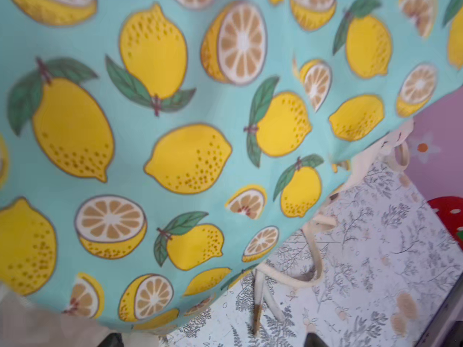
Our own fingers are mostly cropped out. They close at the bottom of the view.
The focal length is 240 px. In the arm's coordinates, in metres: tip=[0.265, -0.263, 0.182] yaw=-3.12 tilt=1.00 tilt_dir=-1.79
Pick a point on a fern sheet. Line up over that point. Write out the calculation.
Fern sheet: pixel (385, 250)
Going straight down, the gripper lands at: (155, 340)
Gap right in the image ≈ 0.353 m
Gap up in the image ≈ 0.120 m
Image right, in the arm's axes = (cos(yaw), sin(yaw)) = (cos(-3.12), sin(-3.12)) = (-1.000, -0.022)
Image up, in the arm's axes = (-sin(yaw), cos(yaw)) = (0.022, -1.000)
Move = gap right · image right + gap up · image up = 0.353 · (-1.000, -0.022) + 0.120 · (0.022, -1.000) = (-0.350, -0.128) m
Target = tip + move = (0.265, -0.263) + (-0.350, -0.128) = (-0.085, -0.391) m
Distance to move = √((-0.350)² + (-0.128)²) = 0.373 m
Already lined up (within 0.02 m)? 0.373 ≥ 0.02, so no
